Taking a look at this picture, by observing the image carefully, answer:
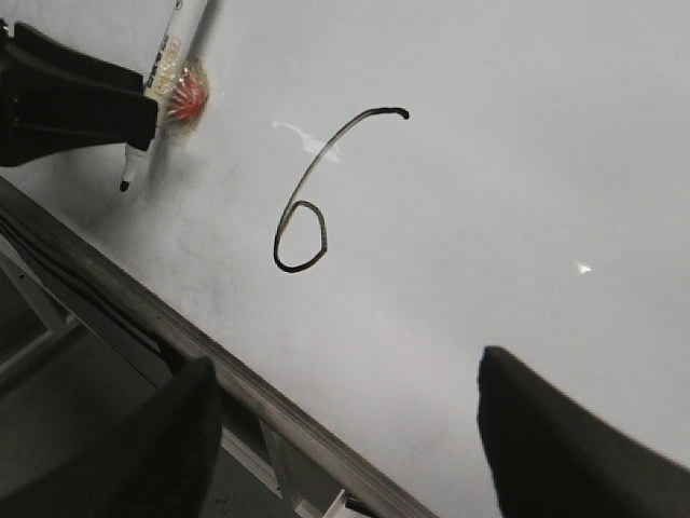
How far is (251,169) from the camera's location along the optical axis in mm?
311

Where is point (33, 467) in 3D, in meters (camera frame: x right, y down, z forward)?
(-0.684, 0.477, 1.154)

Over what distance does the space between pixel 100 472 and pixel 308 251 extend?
223 mm

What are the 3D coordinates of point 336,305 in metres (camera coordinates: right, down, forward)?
(-0.007, 0.031, 0.284)

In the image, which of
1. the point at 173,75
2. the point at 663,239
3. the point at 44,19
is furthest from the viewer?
the point at 44,19

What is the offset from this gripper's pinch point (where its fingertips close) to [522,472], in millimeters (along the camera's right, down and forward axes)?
(29, 6, -26)

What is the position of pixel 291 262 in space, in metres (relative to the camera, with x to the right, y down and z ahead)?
(-0.033, 0.008, 0.298)

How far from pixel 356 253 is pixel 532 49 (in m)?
0.126

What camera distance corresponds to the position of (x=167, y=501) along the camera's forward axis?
3.24 inches

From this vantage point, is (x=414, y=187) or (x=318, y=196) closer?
(x=414, y=187)

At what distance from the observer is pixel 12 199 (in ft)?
1.409

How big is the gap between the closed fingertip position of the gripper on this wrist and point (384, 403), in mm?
162

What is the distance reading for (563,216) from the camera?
227 millimetres

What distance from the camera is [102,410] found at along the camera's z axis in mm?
1224

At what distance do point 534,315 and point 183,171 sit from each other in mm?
229

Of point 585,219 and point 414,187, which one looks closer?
point 585,219

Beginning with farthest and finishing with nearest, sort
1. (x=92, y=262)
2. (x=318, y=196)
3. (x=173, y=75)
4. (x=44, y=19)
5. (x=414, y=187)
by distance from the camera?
(x=44, y=19), (x=92, y=262), (x=173, y=75), (x=318, y=196), (x=414, y=187)

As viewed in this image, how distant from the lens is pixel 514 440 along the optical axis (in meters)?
0.093

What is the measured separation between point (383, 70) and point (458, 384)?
0.159 metres

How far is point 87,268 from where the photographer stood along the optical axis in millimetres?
379

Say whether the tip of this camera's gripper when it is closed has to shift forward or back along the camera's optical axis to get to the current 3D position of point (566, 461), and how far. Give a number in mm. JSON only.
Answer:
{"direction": "back", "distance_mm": 44}

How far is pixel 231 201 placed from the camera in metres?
0.319

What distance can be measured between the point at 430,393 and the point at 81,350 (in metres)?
1.292

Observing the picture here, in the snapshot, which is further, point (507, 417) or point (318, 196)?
point (318, 196)

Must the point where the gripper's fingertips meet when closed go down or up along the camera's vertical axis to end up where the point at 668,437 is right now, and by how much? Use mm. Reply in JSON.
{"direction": "down", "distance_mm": 43}

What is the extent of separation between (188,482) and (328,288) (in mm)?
197

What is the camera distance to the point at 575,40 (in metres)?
0.224
